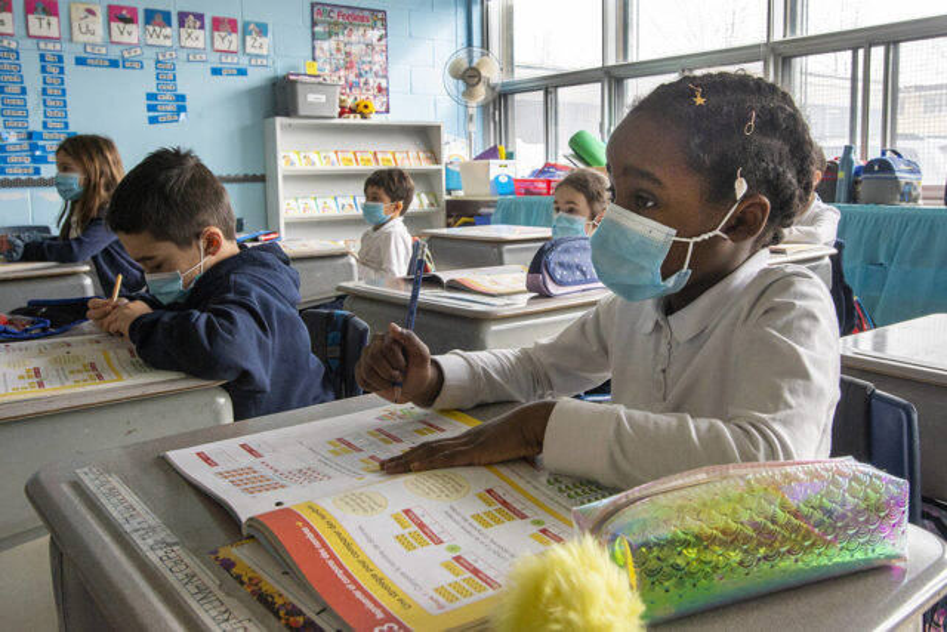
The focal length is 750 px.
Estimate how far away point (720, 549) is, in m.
0.511
